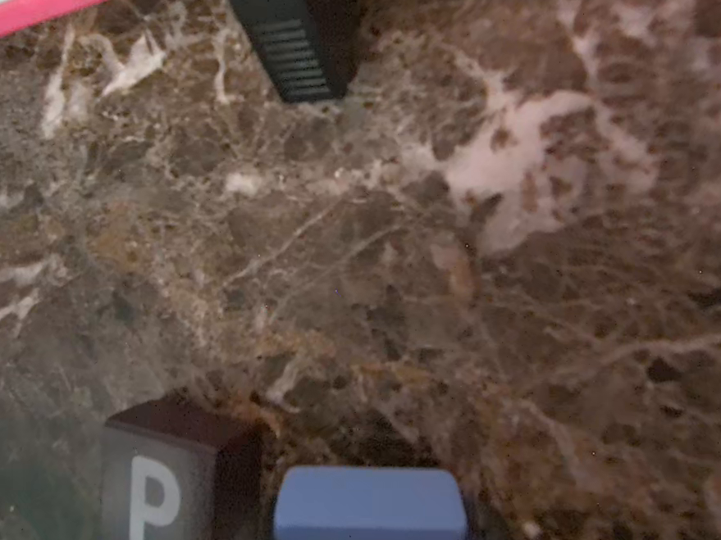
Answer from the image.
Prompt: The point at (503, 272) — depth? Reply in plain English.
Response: The depth is 9.7cm.

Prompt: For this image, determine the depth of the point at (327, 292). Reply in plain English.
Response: Roughly 11.2cm.

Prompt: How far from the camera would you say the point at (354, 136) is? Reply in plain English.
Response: 10.7cm, roughly.

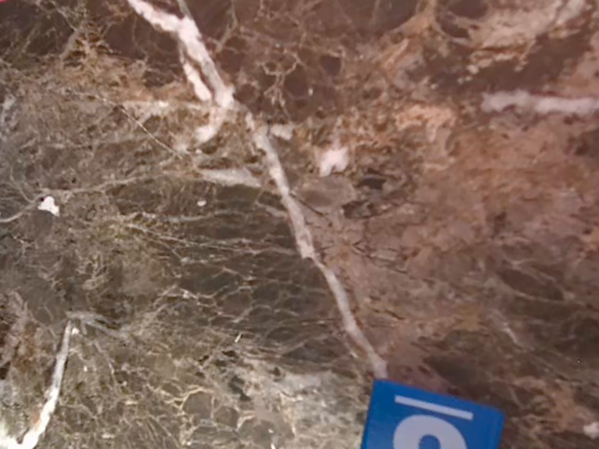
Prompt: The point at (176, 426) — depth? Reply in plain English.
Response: The depth is 16.5cm.

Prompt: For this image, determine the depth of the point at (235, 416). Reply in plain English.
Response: Roughly 16.0cm.

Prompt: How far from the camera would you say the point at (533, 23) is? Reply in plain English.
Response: 16.0cm, roughly.

